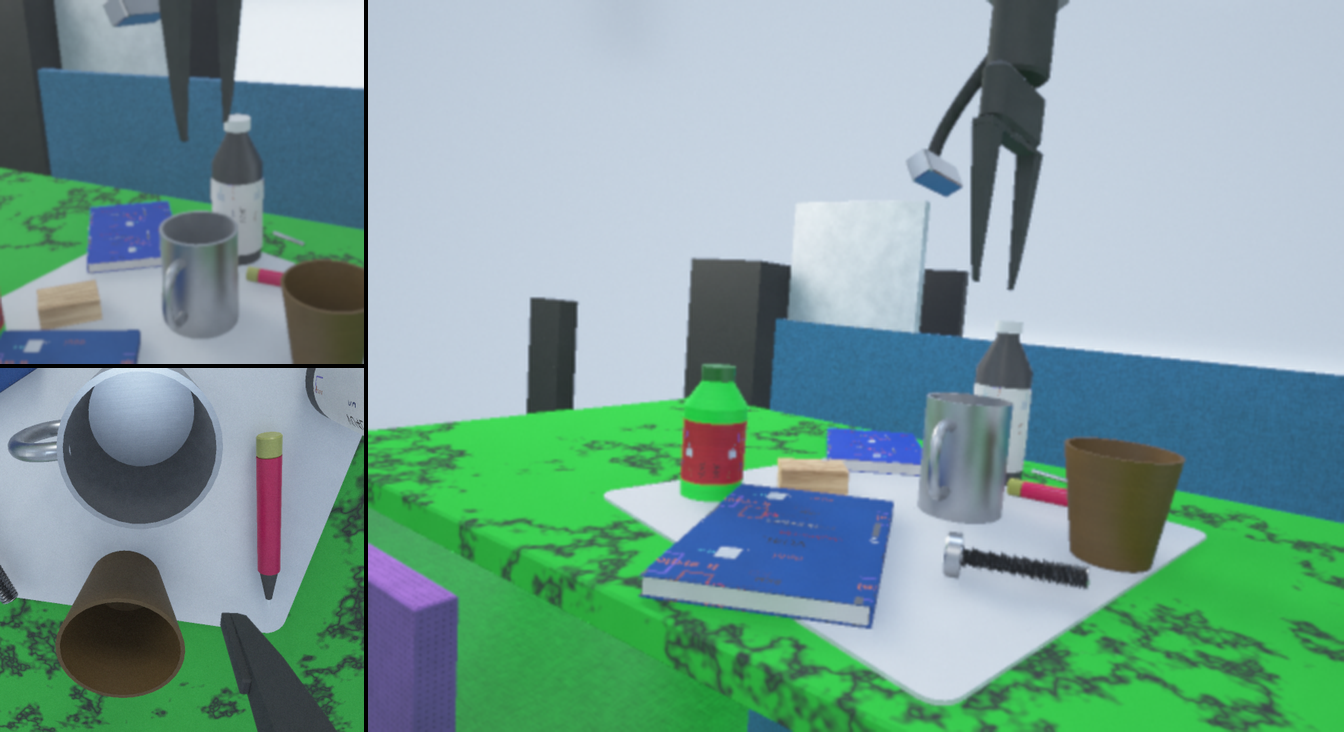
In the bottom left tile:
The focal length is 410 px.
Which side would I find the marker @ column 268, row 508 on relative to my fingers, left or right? Looks like right.
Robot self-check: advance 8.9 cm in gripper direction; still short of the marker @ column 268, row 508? yes
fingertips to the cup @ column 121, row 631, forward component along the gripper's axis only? Roughly 18.0 cm.
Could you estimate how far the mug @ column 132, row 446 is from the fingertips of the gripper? Around 20.4 cm, I'd say.
